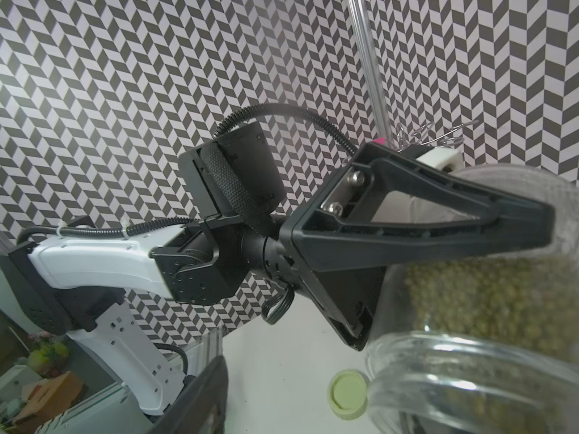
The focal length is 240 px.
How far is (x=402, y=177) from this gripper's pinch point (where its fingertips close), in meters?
0.09

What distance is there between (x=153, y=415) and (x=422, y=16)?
87.4 centimetres

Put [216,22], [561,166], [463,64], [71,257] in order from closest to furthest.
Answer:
[71,257] → [561,166] → [463,64] → [216,22]

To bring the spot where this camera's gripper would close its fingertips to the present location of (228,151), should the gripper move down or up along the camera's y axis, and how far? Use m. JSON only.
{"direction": "up", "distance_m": 0.096}

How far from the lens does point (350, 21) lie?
64.5cm

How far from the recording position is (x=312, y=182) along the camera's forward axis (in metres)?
0.74

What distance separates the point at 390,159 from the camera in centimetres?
11.4

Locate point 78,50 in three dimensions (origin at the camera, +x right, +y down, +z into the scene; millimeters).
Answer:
(-420, -308, 495)

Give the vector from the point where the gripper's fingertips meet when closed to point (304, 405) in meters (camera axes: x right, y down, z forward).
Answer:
(0.022, 0.283, 0.361)

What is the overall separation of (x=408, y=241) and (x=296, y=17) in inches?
27.23

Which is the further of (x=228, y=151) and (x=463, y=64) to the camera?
(x=463, y=64)

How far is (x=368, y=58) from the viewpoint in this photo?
676mm

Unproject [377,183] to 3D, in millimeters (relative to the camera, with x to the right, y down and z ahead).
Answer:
(44, -15, 120)

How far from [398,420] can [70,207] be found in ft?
2.42

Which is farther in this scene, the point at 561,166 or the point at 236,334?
the point at 236,334

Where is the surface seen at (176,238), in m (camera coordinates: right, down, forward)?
(-0.107, 0.019, 0.230)

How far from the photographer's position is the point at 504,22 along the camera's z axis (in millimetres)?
381

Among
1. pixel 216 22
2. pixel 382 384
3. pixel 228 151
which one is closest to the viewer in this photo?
pixel 382 384

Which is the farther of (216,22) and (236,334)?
(236,334)

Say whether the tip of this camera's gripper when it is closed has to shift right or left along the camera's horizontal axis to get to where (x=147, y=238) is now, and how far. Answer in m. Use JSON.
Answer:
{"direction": "left", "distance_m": 0.151}

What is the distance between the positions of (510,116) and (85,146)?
0.84 metres

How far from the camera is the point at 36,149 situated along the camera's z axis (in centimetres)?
51.6

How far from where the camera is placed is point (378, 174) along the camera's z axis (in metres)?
0.12

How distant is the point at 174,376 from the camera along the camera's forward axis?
0.43m

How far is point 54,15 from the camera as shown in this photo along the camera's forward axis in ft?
1.55

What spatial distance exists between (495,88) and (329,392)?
1.925 ft

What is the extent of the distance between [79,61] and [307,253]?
0.66m
